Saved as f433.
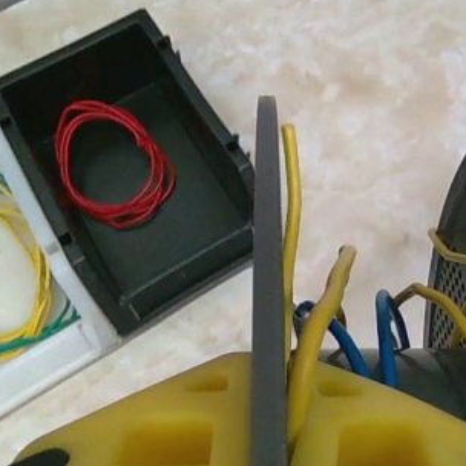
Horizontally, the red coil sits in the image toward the left.
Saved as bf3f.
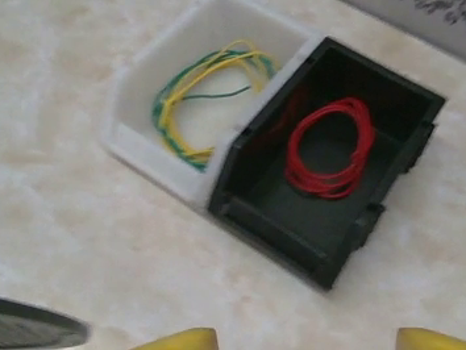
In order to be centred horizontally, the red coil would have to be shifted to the left.
